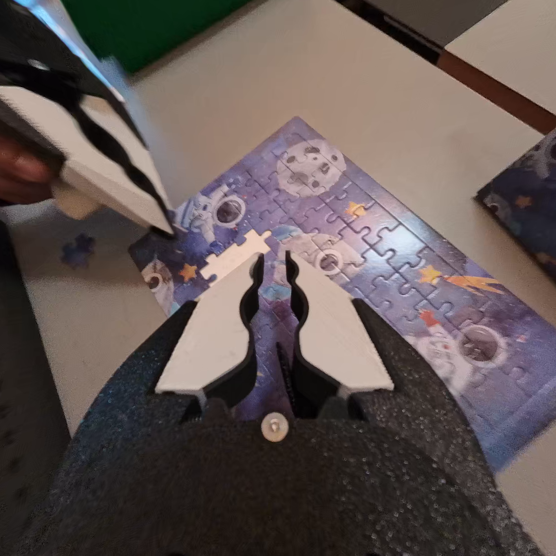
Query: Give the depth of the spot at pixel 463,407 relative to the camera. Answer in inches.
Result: 5.9 inches
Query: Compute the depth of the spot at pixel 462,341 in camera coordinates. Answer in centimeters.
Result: 16.1 centimeters
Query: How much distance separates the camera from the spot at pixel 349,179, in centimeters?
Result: 20.9 centimeters
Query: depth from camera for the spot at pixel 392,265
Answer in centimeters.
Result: 18.3 centimeters
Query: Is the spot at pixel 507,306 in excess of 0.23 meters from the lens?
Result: no
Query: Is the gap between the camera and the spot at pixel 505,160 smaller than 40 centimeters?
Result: yes
